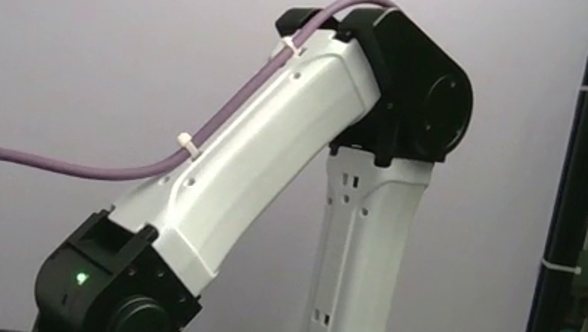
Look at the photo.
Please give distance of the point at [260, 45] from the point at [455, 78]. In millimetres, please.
389
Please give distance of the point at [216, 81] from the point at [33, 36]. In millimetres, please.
246
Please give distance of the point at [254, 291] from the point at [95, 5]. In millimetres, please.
418
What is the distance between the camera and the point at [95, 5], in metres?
0.801
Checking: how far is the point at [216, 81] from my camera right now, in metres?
0.805
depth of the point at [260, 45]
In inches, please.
31.3
